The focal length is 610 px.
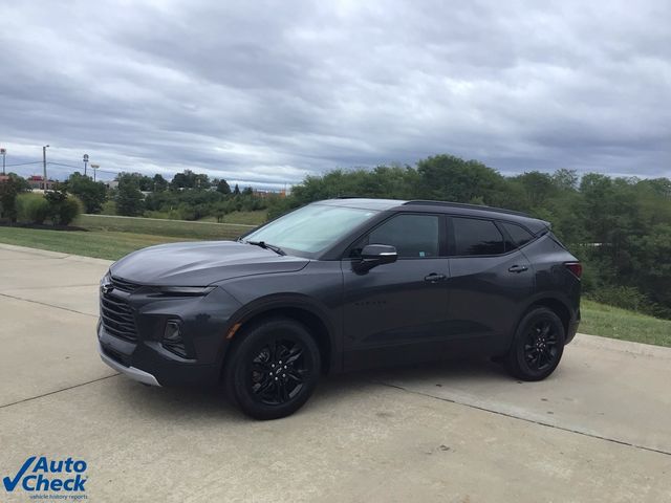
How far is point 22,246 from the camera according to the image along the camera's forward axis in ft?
49.5

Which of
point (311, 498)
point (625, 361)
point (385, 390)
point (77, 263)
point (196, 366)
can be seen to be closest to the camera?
point (311, 498)

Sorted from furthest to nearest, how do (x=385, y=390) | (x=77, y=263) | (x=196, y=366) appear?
(x=77, y=263) → (x=385, y=390) → (x=196, y=366)

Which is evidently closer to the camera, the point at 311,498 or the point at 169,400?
the point at 311,498

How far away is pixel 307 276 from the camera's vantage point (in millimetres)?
4535

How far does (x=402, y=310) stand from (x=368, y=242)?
0.62m

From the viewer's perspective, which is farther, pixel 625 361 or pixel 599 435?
pixel 625 361

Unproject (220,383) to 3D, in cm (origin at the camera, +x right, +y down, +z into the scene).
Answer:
(-81, 93, 431)

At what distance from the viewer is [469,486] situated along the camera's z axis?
3613 mm

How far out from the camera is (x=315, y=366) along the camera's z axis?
4516 millimetres

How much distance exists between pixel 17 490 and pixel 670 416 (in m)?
4.84

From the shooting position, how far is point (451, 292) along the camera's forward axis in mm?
5262

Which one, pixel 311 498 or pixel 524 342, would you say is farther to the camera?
pixel 524 342

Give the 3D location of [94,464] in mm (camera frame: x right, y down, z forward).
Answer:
(-1413, 1253, 3590)

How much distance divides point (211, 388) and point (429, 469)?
6.42 ft

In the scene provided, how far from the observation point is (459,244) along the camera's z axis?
551cm

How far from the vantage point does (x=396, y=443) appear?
4.14 m

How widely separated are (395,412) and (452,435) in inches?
20.9

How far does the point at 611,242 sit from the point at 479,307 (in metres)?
56.8

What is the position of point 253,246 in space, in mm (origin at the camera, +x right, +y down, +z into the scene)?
(-702, -40, 5215)

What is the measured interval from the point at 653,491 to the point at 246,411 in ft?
8.64

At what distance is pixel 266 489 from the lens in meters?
3.42

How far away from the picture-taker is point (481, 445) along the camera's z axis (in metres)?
4.19
